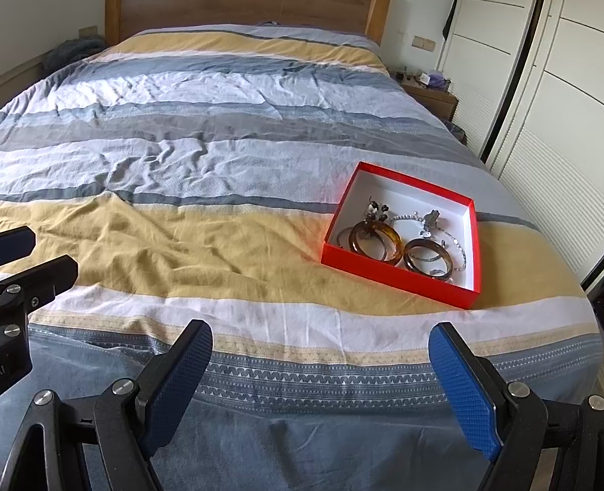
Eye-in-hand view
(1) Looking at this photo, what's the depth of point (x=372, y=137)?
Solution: approx. 0.653 m
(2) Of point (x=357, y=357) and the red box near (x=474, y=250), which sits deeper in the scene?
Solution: the red box near (x=474, y=250)
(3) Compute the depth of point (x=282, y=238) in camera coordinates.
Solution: approx. 0.403 m
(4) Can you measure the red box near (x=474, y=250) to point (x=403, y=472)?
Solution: approx. 0.310 m
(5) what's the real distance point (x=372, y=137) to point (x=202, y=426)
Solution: approx. 0.634 m
